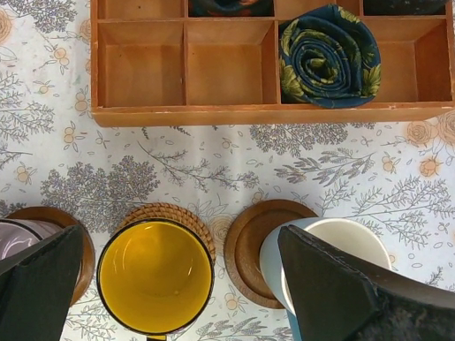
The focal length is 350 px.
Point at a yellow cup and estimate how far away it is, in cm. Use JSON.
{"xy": [155, 276], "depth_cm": 34.1}
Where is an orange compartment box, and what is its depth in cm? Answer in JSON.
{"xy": [268, 64], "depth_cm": 34.1}
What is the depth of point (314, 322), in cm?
11.1
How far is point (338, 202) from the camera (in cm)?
36.2
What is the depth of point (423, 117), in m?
0.359
